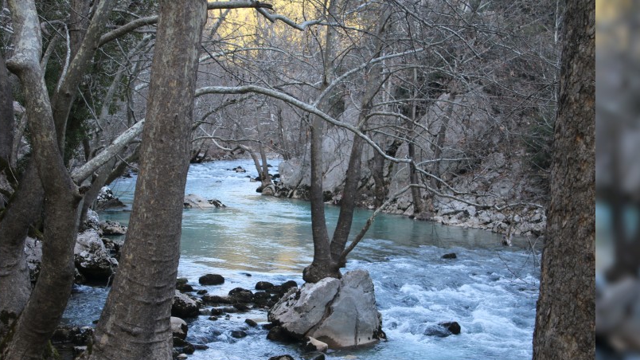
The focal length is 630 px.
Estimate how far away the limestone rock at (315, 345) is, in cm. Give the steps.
Edge pixels: (305, 341), (327, 350)
Real size ≈ 38.2 cm
Size in the image = √((327 − 305)² + (350 − 341)²) = 24 px
Distance = focal length × real size / size in the image = 630 × 38.2 / 24 = 1002.8 cm
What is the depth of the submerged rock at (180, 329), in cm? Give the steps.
Edge pixels: (179, 317), (179, 338)
Real size ≈ 35.1 cm
Size in the image = 338 − 317 = 21 px
Distance = focal length × real size / size in the image = 630 × 35.1 / 21 = 1053.0 cm
